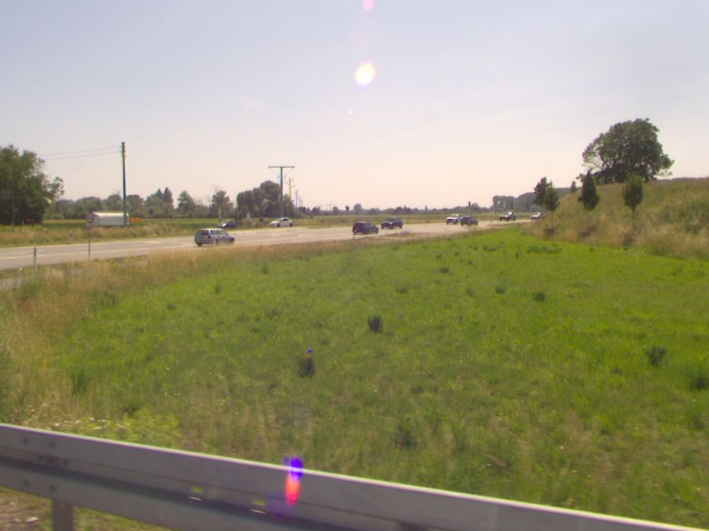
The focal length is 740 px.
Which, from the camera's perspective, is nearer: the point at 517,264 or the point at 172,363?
the point at 172,363

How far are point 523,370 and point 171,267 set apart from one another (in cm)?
2377

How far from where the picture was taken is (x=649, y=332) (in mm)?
21039

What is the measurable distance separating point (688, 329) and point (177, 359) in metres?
13.9

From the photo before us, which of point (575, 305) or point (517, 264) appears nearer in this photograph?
point (575, 305)

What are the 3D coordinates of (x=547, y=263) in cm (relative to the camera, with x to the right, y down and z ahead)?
(1216, -18, 4770)

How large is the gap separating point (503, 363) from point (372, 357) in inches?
121

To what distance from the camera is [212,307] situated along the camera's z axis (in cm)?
2552

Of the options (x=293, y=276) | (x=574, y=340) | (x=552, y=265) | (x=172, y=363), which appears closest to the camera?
(x=172, y=363)

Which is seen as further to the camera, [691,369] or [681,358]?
[681,358]

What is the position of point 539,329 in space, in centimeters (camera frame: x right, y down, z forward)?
(517, 172, 2127)

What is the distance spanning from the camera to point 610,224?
7039 centimetres

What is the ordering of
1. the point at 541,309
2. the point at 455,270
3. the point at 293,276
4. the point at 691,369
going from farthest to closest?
1. the point at 455,270
2. the point at 293,276
3. the point at 541,309
4. the point at 691,369

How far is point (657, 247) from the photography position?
53.5 metres

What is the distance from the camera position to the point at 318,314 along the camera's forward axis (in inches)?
949

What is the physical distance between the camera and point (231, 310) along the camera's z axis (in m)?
25.3

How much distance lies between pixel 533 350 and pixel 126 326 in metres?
11.5

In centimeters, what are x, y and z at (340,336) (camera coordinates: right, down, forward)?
(-39, 187, 2056)

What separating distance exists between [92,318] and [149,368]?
27.1 ft

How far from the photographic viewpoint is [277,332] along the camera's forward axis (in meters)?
20.9

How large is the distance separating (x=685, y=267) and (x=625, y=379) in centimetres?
3166

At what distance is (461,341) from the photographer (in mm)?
19691

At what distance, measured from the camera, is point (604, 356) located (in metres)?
17.1
